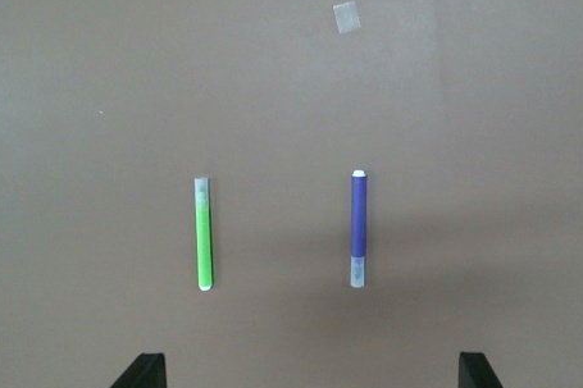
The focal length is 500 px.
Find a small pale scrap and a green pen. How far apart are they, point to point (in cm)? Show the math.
Small pale scrap: pixel (347, 18), depth ≈ 52.2 cm
Green pen: pixel (203, 233), depth ≈ 56.3 cm
Offset in the image plane ≈ 28.3 cm
Depth offset = 56.3 - 52.2 = 4.1 cm
Distance = √(offset in the image plane² + depth offset²) = √(28.3² + 4.1²) = 28.6 cm
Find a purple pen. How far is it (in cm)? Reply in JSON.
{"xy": [356, 229], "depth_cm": 55.0}
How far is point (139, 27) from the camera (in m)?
0.546
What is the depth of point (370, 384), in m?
0.584
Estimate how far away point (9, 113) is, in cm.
57.8
